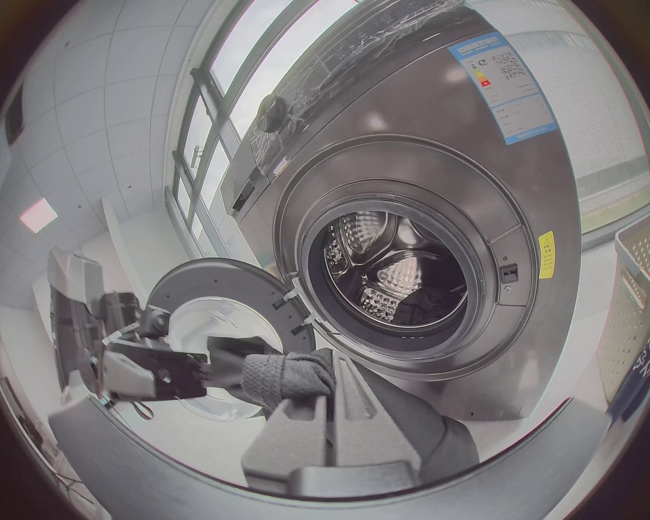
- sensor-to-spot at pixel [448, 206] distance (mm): 163
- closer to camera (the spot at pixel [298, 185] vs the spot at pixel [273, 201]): spot at pixel [298, 185]
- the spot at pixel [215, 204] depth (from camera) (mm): 2078
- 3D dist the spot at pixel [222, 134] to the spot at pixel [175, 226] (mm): 2875
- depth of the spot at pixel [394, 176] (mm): 182
